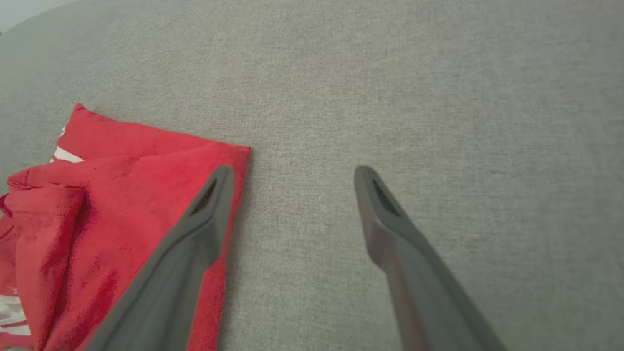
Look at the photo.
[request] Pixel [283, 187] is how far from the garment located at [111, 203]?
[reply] ~12 cm
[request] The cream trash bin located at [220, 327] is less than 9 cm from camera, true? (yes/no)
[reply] I can't tell, because I don't see any cream trash bin.
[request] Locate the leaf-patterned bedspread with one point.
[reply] The camera can't see the leaf-patterned bedspread from here.
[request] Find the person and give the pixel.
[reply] I don't see a person.
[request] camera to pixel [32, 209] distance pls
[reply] ~20 cm
